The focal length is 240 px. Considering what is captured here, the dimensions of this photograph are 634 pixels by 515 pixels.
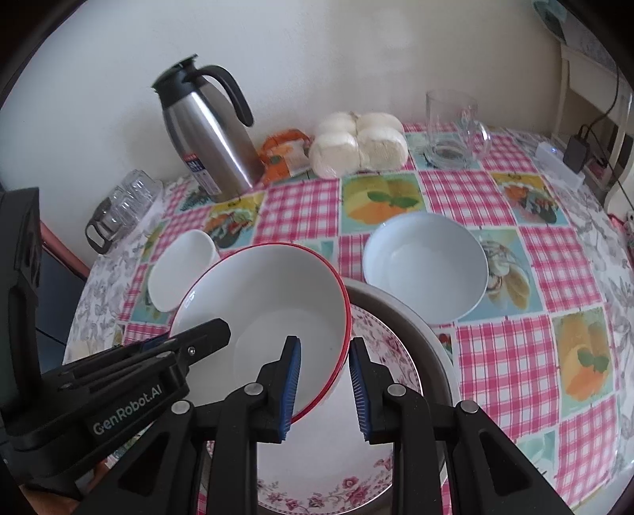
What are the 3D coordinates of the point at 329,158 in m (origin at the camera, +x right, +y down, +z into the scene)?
(0.013, -0.175, 0.322)

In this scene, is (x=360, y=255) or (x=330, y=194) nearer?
(x=360, y=255)

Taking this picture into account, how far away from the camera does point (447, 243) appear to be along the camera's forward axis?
21.6 centimetres

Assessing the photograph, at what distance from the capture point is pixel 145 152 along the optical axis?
1.602 feet

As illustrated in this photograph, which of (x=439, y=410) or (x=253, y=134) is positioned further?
(x=253, y=134)

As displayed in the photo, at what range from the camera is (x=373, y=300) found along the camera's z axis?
186mm

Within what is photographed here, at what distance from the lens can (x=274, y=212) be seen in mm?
355

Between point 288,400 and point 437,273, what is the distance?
194 mm

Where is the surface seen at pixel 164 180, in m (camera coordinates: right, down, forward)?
(-0.472, -0.297, 0.579)

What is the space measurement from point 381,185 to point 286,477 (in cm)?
36.4

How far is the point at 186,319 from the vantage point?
5.50 inches

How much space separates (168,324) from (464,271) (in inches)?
15.01

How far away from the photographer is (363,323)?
188 mm

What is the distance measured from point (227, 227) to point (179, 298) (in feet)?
0.45

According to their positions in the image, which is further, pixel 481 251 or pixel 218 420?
pixel 481 251

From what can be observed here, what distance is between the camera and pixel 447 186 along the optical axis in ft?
0.98

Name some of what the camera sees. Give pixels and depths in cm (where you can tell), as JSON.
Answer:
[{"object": "glass mug", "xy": [452, 126]}, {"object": "round white bowl", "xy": [423, 261], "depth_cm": 22.8}, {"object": "floral plate", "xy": [380, 448], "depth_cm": 14.6}, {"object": "steel thermos jug", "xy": [210, 134], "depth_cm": 30.9}, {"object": "square white bowl", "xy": [178, 273], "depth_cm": 31.1}, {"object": "metal pan", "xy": [416, 317], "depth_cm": 17.0}]

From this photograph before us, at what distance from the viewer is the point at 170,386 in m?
0.08
